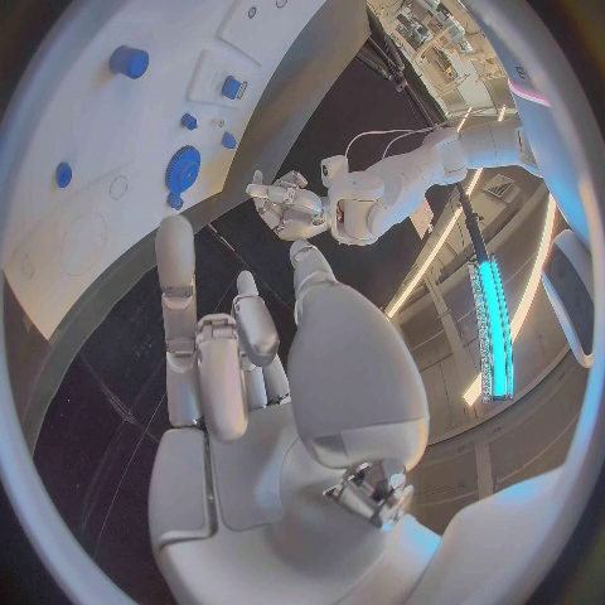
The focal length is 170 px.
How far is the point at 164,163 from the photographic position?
0.487 feet

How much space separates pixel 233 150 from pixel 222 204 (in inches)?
6.09

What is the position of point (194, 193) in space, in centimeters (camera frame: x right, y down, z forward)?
(-19.2, -16.3, 26.0)

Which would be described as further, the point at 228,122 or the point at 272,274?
the point at 272,274

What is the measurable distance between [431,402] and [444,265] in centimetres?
213.1

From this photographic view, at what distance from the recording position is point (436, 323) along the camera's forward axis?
2.32 m

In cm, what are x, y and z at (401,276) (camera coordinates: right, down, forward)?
(77.2, -15.2, 111.6)

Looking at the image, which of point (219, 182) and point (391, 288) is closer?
point (219, 182)

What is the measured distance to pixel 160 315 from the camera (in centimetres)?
62.7

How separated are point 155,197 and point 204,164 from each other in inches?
4.06

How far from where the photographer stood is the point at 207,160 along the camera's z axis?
230 millimetres

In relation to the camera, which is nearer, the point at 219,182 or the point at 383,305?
the point at 219,182

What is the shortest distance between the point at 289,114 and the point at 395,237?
3.150ft

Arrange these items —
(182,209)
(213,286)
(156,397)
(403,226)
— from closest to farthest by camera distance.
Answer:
(182,209)
(156,397)
(213,286)
(403,226)

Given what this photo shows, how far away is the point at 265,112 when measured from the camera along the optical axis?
0.894ft

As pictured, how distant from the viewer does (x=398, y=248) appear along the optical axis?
1048 mm

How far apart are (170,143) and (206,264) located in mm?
756

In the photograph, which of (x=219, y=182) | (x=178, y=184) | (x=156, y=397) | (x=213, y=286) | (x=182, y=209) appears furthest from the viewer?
(x=213, y=286)

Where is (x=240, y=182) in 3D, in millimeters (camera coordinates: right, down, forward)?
(-160, -270, 417)

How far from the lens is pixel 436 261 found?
2634mm

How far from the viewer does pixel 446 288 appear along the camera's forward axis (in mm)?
2417

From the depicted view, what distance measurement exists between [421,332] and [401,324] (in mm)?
434

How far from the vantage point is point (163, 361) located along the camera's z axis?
0.58 meters
